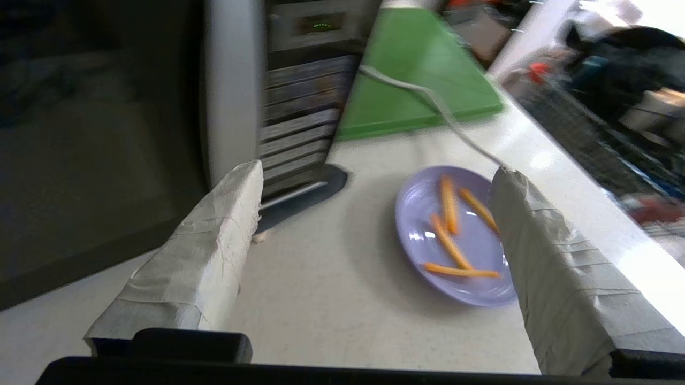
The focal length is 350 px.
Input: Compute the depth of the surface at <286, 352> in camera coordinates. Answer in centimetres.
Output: The depth is 33.3 cm.
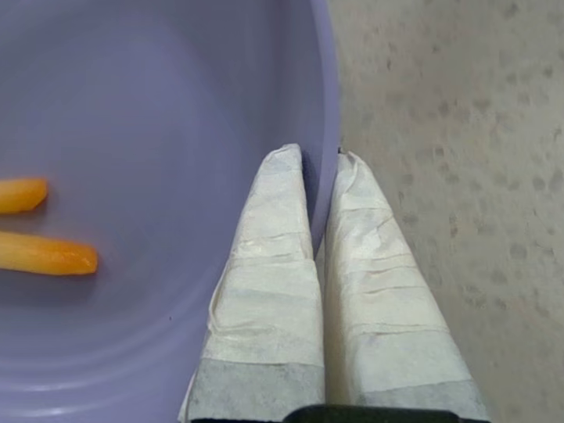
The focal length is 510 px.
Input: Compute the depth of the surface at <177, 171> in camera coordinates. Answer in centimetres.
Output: The depth is 15.5 cm.
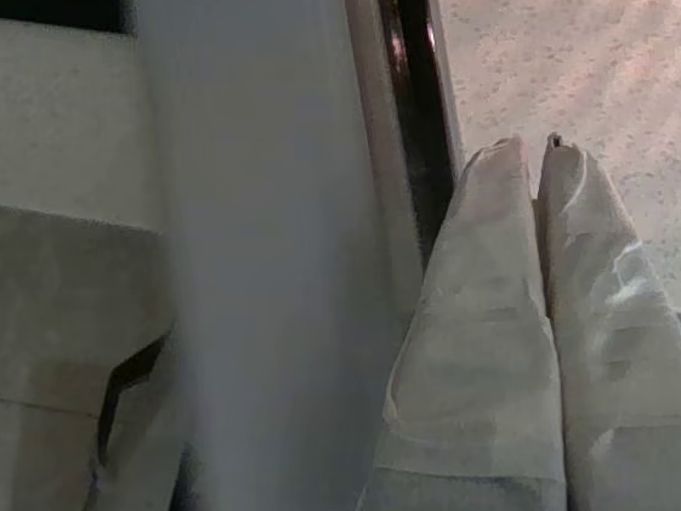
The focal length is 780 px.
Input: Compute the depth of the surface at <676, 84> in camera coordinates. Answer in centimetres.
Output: The depth is 37.0 cm.
